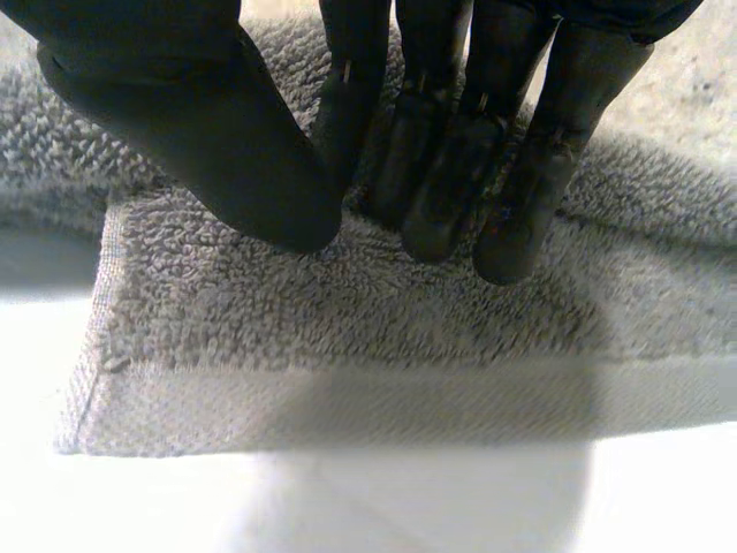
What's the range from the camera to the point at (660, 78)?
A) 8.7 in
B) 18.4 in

B

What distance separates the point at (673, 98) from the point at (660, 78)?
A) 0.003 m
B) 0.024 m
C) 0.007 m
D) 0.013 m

B

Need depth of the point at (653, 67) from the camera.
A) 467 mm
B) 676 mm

A

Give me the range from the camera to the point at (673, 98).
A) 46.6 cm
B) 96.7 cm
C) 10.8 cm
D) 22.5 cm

A

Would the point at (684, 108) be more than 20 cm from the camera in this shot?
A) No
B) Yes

B

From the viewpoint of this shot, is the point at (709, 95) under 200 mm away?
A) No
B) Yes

A

